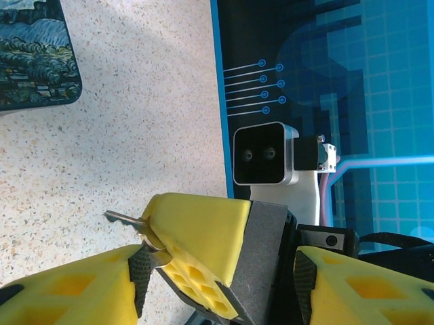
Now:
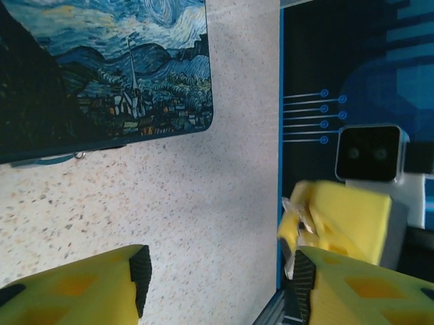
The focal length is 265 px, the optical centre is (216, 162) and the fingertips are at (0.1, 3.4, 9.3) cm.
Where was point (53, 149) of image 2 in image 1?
out of view
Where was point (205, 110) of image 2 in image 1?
[66, 80]
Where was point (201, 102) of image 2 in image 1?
[58, 72]
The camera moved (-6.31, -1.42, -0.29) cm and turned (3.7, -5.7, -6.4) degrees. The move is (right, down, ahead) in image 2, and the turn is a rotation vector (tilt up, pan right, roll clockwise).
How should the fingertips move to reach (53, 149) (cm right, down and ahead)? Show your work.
Match in image 1: out of view, so can't triangulate
Depth by eye ≈ 8.9 cm
Right of the camera = (x − centre x) × depth / focal length = (53 − 216) × 8.9 / 265 = -5.5 cm
Down from the camera = (y − centre y) × depth / focal length = (149 − 162) × 8.9 / 265 = -0.4 cm
Offset = (right, down, depth) − fingertips = (-5.5, -0.4, 8.9) − (0.1, 3.4, 9.3) = (-5.6, -3.8, -0.4) cm
Would the fingertips close on that exact spot? no
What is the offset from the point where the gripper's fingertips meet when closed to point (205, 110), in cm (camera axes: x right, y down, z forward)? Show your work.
Match in image 1: (66, 80)
Lens distortion: small
Corrected for the turn = (66, 80) rotated by (-3.7, 5.7, 6.4) degrees = (110, 88)
Parallax in x = 110 − 205 = -95 px
Pixels from centre = 110 − 216 = -106 px
Depth = (focal length × move right − pixels from centre × move ahead) / parallax = (265 × (-6.31) − (-106) × (-0.29)) / (-95) = (-1672.15 − 30.74) / (-95) = -1702.89 / (-95) = 17.9 cm
Right of the camera = (x − centre x) × depth / focal length = (205 − 216) × 17.9 / 265 = -0.7 cm
Down from the camera = (y − centre y) × depth / focal length = (110 − 162) × 17.9 / 265 = -3.5 cm
Offset = (right, down, depth) − fingertips = (-0.7, -3.5, 17.9) − (0.1, 3.4, 9.3) = (-0.8, -6.9, 8.6) cm
Would the fingertips close on that exact spot? no
